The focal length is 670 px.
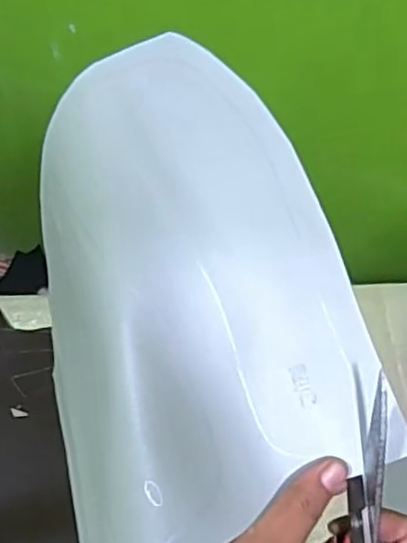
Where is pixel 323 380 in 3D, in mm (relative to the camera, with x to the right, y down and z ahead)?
(64, 59, 369)

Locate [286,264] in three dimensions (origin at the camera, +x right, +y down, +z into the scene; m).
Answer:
(0.044, -0.003, 0.377)

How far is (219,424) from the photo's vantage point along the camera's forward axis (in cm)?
35.4

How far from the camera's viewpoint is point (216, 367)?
36.1cm

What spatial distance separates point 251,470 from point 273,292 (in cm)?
9.6

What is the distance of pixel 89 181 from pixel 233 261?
3.94 inches

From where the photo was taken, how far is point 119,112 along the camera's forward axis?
404mm

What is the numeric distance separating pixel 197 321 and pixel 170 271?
1.20 inches

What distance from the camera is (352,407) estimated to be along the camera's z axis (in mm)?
366

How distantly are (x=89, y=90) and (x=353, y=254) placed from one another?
0.881 metres

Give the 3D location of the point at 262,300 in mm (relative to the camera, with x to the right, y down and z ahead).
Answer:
(31, 17, 372)

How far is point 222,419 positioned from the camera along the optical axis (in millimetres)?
356

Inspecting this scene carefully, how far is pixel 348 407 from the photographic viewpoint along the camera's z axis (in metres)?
0.366

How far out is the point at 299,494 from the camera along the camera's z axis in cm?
34.5

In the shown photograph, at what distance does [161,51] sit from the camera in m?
0.416

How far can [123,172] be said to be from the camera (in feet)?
1.279

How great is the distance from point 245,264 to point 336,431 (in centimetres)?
10.2
